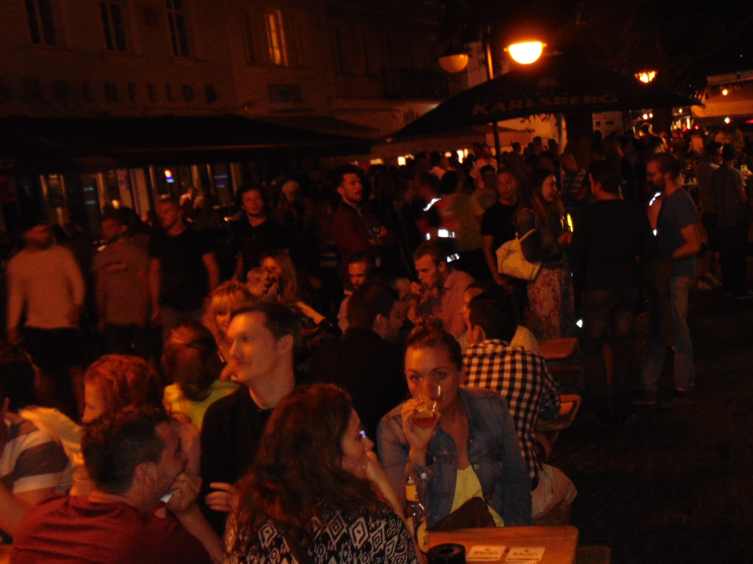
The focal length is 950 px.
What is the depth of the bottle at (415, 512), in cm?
256.2
